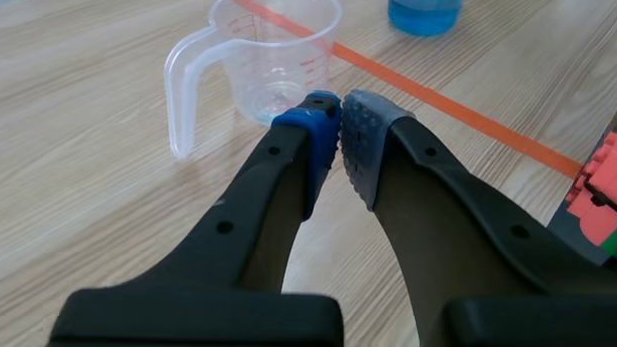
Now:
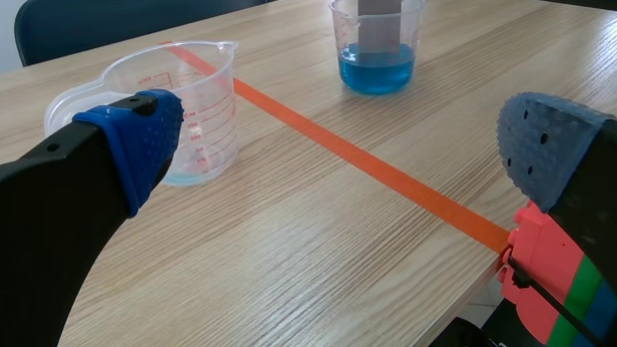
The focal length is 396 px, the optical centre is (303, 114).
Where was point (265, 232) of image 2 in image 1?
hidden
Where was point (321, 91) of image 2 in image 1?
[370, 31]
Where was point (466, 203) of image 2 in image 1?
[536, 138]
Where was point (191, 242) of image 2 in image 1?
hidden
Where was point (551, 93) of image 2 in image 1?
[578, 38]
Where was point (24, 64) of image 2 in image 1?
out of view
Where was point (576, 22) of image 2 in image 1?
out of view
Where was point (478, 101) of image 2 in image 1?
[518, 45]
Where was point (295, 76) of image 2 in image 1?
hidden
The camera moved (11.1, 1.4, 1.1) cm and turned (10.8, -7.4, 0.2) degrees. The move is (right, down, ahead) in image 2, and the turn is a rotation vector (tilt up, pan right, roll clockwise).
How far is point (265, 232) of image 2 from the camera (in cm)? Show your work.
Same point in image 1: hidden, so can't triangulate
Depth ≈ 24.8 cm
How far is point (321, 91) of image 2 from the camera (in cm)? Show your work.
Same point in image 1: (370, 31)
Lens distortion: small
Corrected for the turn = (370, 31) rotated by (-10.8, 7.4, -0.2) degrees = (422, 105)
Disparity in x = 422 - 321 = 101 px
Pixels from centre = 422 - 303 = 119 px
Depth = (focal length · move right - pixels from centre · move ahead) / disparity = (396 · 11.1 - 119 · 1.1) / 101 = (4395.6 - 130.9) / 101 = 4264.7 / 101 = 42.2 cm
